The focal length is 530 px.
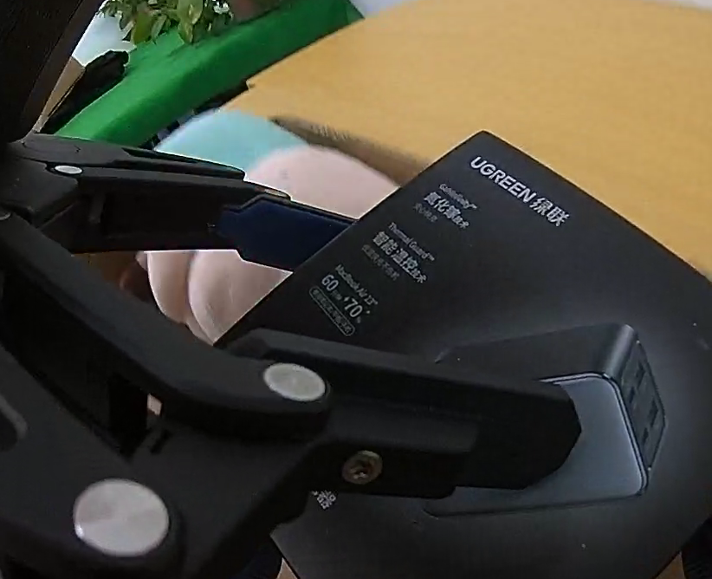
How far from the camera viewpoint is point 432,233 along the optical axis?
132 mm

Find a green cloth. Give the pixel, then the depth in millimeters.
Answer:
[177,75], 998 millimeters

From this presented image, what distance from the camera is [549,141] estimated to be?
35.0cm

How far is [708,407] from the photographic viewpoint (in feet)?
0.279

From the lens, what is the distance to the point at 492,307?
0.115 metres

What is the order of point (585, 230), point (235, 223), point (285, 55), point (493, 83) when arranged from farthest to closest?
point (285, 55) → point (493, 83) → point (235, 223) → point (585, 230)

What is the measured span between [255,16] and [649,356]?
4.093 feet

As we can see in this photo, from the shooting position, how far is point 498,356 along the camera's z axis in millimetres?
105

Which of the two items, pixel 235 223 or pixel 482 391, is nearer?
pixel 482 391

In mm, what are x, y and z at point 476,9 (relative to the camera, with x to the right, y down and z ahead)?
(144, -392, 650)

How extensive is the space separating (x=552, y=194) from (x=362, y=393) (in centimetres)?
8.2

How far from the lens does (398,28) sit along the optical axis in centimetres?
67.1

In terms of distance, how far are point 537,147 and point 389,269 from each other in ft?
0.867

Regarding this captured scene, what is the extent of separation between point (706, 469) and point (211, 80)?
1121 mm

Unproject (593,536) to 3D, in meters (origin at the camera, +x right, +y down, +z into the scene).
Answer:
(0.042, 0.045, 0.082)

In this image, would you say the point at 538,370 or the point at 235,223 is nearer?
the point at 538,370

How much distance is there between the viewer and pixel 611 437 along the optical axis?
8.6cm

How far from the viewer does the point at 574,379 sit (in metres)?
0.092
